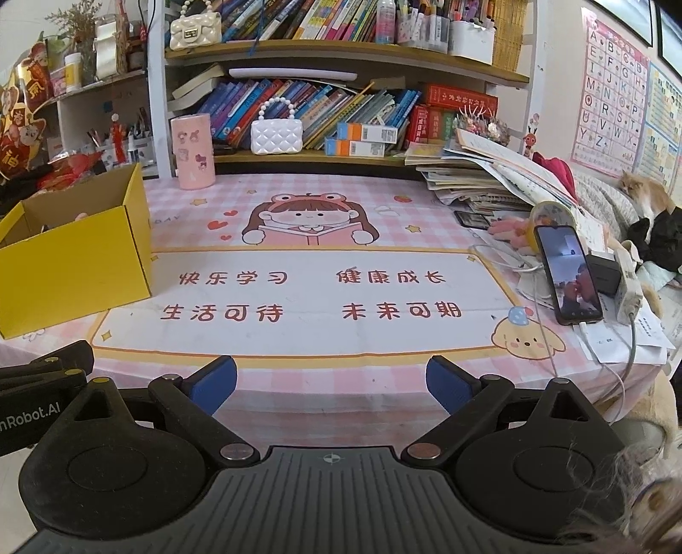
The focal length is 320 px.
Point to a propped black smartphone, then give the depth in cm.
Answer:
[569,275], 34.7 cm

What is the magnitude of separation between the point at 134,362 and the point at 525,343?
0.406 m

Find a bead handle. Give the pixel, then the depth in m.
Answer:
(291, 103), 0.697 m

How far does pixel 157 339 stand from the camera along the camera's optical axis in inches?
11.21

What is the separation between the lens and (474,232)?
20.42 inches

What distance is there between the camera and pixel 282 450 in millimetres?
57

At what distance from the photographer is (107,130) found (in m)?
0.824

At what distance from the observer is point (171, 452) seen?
52mm

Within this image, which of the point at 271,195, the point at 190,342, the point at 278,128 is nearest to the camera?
the point at 190,342

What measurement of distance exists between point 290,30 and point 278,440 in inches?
32.52

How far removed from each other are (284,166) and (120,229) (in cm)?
53.2

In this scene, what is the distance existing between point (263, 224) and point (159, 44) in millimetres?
555

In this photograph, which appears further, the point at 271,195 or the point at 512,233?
the point at 271,195

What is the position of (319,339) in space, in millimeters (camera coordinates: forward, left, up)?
(302, 10, -53)

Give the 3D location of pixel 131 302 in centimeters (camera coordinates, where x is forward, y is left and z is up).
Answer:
(32.4, 23.4, -2.2)

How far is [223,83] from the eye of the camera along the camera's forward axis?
0.666 metres

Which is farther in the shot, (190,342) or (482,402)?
(190,342)

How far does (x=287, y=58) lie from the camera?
638mm

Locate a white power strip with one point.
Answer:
(629,290)

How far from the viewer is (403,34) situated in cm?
55.5
